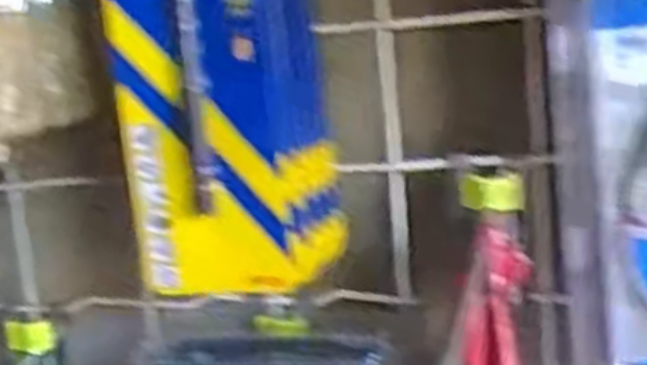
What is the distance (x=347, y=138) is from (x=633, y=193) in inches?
4.81

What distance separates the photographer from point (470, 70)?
0.427 metres

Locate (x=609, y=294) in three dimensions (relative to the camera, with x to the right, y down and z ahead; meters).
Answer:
(0.095, 0.037, 0.346)

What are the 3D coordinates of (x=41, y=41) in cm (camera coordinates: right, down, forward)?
(-9.5, -4.7, 34.2)

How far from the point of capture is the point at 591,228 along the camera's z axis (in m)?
0.343

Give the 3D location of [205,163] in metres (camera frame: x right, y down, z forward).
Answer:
(-0.037, -0.006, 0.326)

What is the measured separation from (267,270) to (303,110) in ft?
0.177

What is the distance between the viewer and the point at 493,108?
43.7 cm

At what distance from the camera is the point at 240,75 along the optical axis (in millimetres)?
320

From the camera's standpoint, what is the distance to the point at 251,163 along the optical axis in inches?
12.73

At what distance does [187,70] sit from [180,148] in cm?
2.6

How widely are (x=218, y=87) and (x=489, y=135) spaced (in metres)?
0.156

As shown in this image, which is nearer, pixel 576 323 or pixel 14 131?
pixel 14 131

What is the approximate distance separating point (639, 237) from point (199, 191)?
143mm

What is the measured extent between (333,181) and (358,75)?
0.216 feet

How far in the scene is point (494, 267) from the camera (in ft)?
1.091

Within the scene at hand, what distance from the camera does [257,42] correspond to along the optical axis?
1.038 ft

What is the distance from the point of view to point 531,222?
368mm

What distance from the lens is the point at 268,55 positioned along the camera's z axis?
321 mm

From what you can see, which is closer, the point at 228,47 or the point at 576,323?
the point at 228,47
